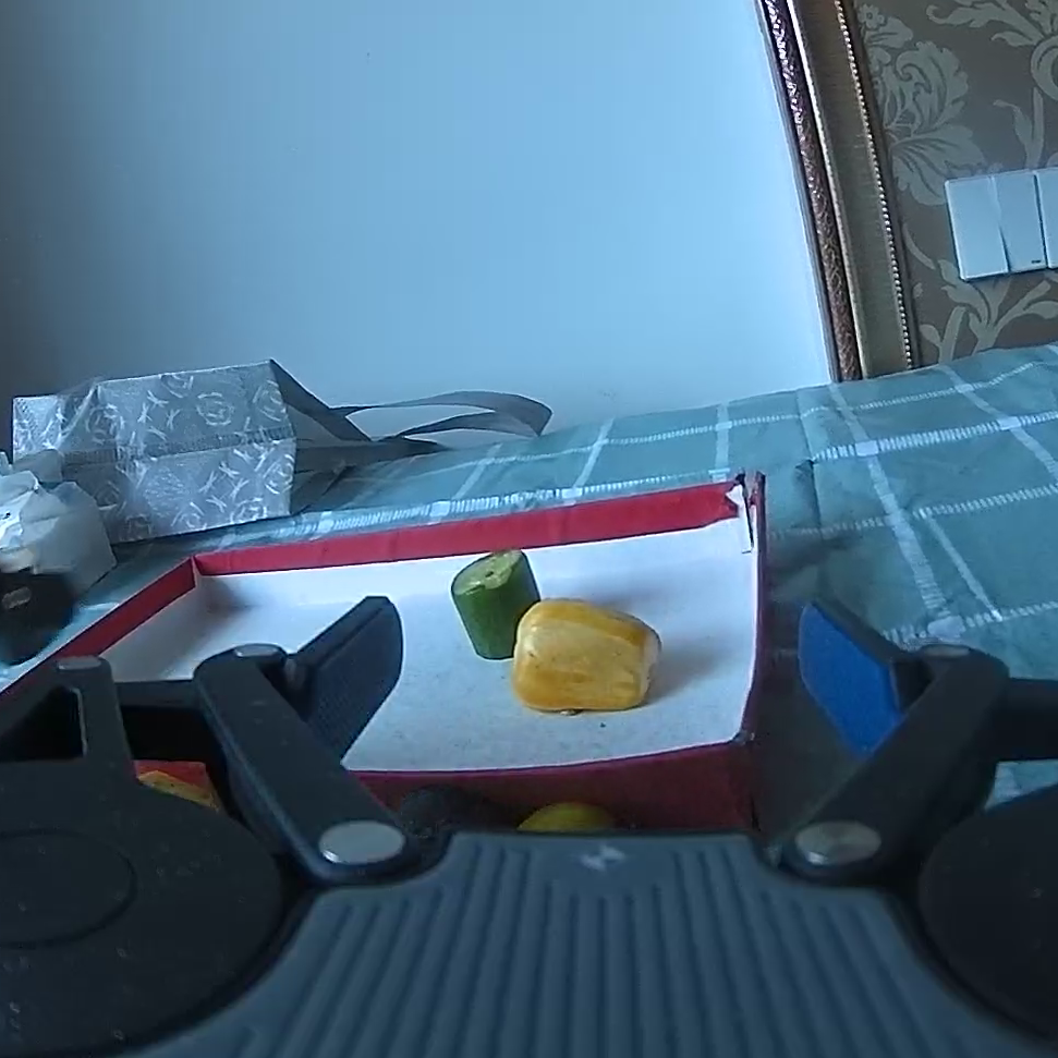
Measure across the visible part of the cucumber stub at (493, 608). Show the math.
Physical size: about 3.2 cm
Opposite edges: (461, 619), (539, 593)
Size in the image = sqrt((539 - 461)^2 + (619 - 593)^2) = 82 px
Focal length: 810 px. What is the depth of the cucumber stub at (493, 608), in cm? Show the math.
Depth = focal length * physical size / size in the image = 810 * 3.2 / 82 = 31.6 cm
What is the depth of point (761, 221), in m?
0.743
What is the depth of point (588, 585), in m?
0.356
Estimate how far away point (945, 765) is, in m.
0.066
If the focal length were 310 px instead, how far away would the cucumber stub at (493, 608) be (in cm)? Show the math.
Depth = focal length * physical size / size in the image = 310 * 3.2 / 82 = 12.1 cm
